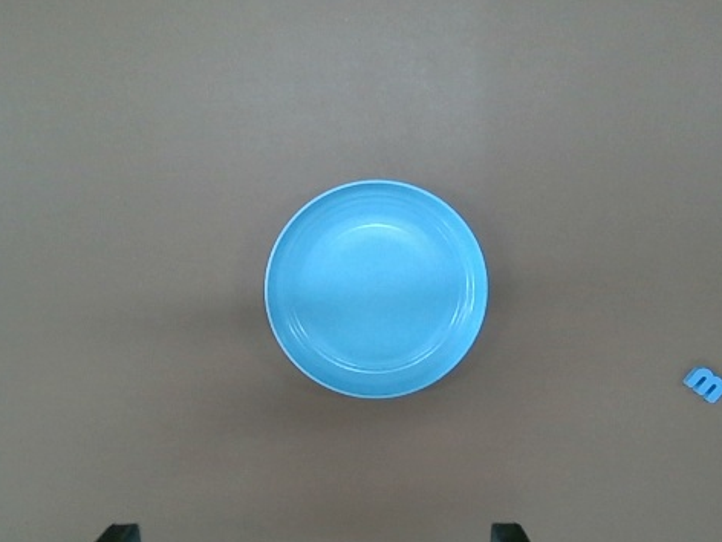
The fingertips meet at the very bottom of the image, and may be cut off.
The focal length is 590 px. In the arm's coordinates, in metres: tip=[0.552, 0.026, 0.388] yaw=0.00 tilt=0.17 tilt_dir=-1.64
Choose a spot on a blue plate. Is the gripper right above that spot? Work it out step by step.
Blue plate: pixel (375, 290)
Going straight down, the gripper lands at: (348, 274)
Error right in the image: about 0.024 m
Error up in the image: about -0.014 m
Image right, in the arm's axes = (cos(yaw), sin(yaw)) = (cos(0.00), sin(0.00)) = (1.000, 0.000)
Image up, in the arm's axes = (-sin(yaw), cos(yaw)) = (0.000, 1.000)
Move = error right * image right + error up * image up = 0.024 * (1.000, 0.000) + (-0.014) * (0.000, 1.000) = (0.024, -0.014) m
Target = tip + move = (0.552, 0.026) + (0.024, -0.014) = (0.576, 0.012) m
Length of the move = sqrt(0.024^2 + (-0.014)^2) = 0.028 m
Lined up (within 0.02 m)? 0.028 >= 0.02, so no
